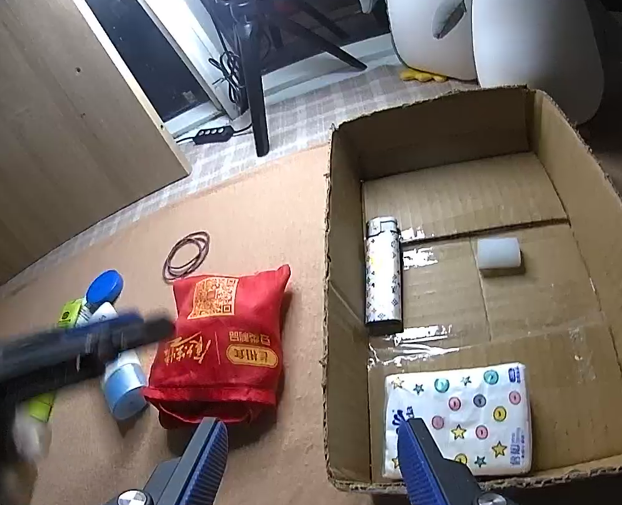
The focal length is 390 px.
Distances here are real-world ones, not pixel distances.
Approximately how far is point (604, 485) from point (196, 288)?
0.972 feet

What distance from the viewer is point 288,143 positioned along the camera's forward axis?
43.1cm

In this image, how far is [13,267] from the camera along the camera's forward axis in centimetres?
61.0

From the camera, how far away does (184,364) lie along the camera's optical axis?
0.24 m

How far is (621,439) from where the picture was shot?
13.8 cm

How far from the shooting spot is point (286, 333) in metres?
0.27

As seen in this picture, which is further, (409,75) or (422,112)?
(409,75)

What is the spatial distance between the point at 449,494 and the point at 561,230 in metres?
0.23

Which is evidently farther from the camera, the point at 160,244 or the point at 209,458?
the point at 160,244

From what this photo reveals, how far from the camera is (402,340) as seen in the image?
9.09 inches

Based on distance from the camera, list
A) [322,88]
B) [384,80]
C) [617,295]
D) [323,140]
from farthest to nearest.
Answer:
[322,88]
[384,80]
[323,140]
[617,295]

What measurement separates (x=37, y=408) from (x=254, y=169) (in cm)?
36.3

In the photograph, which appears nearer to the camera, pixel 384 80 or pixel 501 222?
pixel 501 222

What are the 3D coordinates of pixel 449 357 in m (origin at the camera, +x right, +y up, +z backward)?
(0.082, -0.060, -0.212)

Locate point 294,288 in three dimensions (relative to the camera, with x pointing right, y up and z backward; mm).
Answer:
(-13, -28, -297)

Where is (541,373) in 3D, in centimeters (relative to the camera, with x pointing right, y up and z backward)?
(13.0, -6.2, -18.1)

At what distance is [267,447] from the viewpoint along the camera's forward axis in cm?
22.6

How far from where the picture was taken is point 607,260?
0.18 meters

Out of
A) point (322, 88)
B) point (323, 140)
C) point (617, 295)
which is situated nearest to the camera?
point (617, 295)

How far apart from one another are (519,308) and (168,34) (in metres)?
0.50

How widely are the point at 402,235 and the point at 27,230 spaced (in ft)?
2.05

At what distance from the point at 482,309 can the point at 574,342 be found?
2.47 inches

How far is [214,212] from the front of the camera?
403 mm
